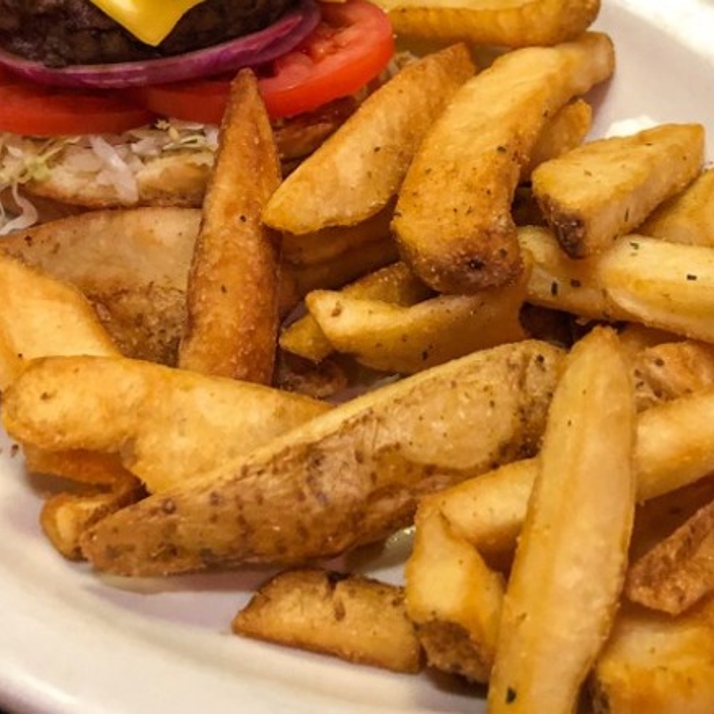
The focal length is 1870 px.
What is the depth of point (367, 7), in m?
0.445
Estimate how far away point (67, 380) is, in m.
0.341
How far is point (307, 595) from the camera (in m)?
0.344
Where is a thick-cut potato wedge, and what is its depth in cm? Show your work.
Position in the image: (341, 471)
Edge pixels: (100, 569), (556, 377)
Apparent span = √((556 - 100)² + (569 - 377)²) = 495 px
Actual span ≈ 9.0 cm
Distance = focal length × actual span / apparent span = 1870 × 9.0 / 495 = 34.0 cm
